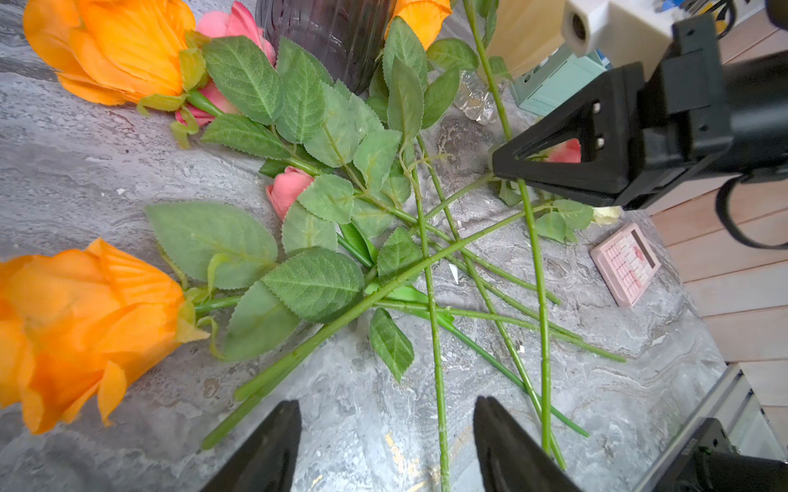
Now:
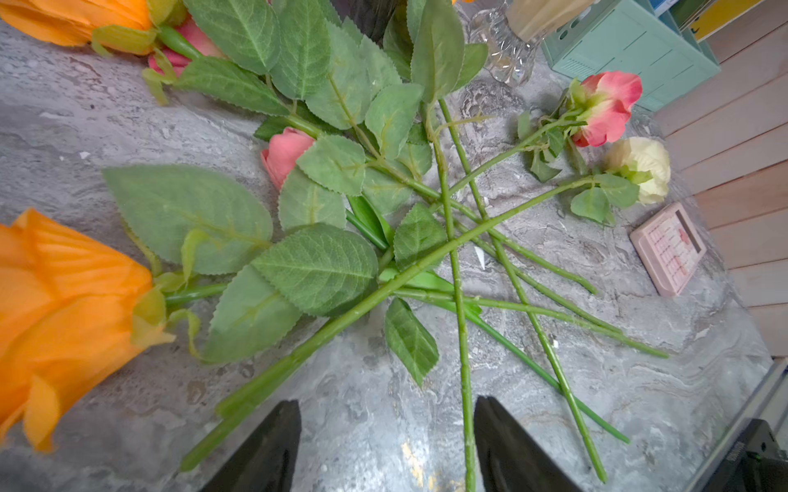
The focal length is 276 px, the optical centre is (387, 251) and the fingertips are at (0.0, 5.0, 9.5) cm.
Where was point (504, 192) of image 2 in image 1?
[475, 216]
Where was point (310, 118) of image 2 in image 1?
[307, 158]
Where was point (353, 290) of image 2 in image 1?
[343, 301]
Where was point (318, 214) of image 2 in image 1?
[314, 239]
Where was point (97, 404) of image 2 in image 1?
[131, 397]
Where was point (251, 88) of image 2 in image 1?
[260, 137]
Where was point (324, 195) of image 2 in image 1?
[319, 223]
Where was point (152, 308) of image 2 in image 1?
[188, 314]
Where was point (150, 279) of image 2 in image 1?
[182, 292]
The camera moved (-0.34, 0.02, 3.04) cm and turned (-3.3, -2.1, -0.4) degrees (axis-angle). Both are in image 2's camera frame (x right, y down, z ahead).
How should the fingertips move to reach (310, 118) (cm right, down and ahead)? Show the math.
Match in image 1: (307, 158)
Lens distortion: small
Without the rotation = (307, 158) rotated by (3.3, 2.1, 0.4) degrees = (317, 140)
Disparity in y = 140 − 118 = 22 px
Pixels from centre = 140 − 251 = -111 px
Depth = (focal length × move down − pixels from centre × move ahead) ÷ disparity = (276 × 0.02 − (-111) × 3.04) ÷ 22 = (5.52 − (-337.44)) ÷ 22 = 342.96 ÷ 22 = 15.6 cm
Right of the camera ≈ -4.3 cm
Down from the camera ≈ -7.0 cm
Offset = (right, down, depth) − fingertips = (-4.3, -7.0, 15.6) − (0.0, 5.0, 9.5) = (-4.3, -12.0, 6.1) cm
Between the fingers? no
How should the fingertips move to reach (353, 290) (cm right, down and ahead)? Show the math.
Match in image 1: (343, 301)
Lens distortion: small
Without the rotation = (343, 301) rotated by (3.3, 2.1, 0.4) degrees = (353, 284)
Disparity in y = 284 − 290 = -6 px, too small to triangulate
Depth ≈ 13.1 cm
Right of the camera ≈ -1.6 cm
Down from the camera ≈ 1.7 cm
Offset = (right, down, depth) − fingertips = (-1.6, 1.7, 13.1) − (0.0, 5.0, 9.5) = (-1.6, -3.3, 3.6) cm
Between the fingers? no
